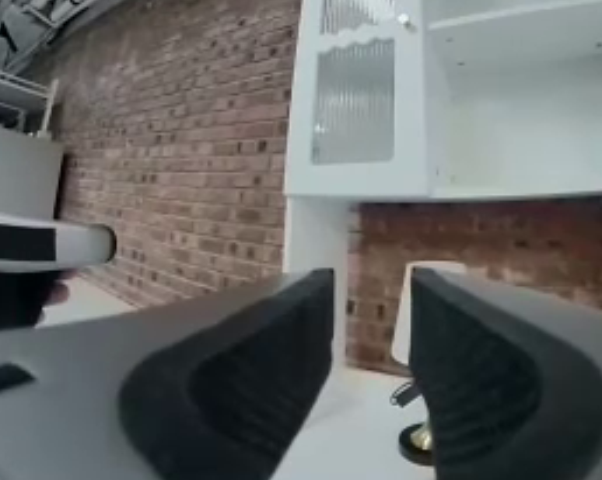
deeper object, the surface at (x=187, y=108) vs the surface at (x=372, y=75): the surface at (x=187, y=108)
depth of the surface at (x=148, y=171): 64.4 inches
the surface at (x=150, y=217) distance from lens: 63.3 inches
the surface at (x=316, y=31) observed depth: 26.6 inches
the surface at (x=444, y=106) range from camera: 25.9 inches
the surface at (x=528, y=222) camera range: 28.9 inches
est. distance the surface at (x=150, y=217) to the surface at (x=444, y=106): 54.0 inches
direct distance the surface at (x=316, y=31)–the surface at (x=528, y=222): 26.2 inches
